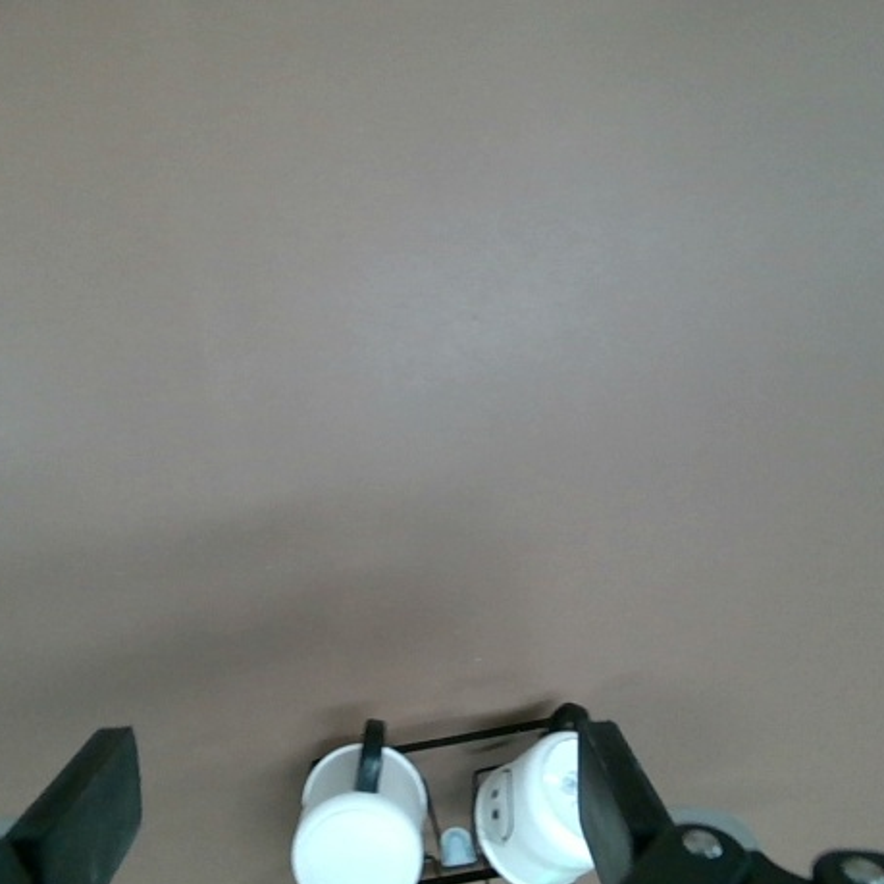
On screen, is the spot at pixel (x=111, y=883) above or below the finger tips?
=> Below
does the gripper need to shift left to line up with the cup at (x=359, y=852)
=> Yes
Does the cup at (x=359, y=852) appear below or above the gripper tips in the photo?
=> Below
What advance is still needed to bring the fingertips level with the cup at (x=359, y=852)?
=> ~12.4 inches
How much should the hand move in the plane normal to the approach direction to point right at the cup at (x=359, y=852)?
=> Left 0.8 inches, down 9.5 inches
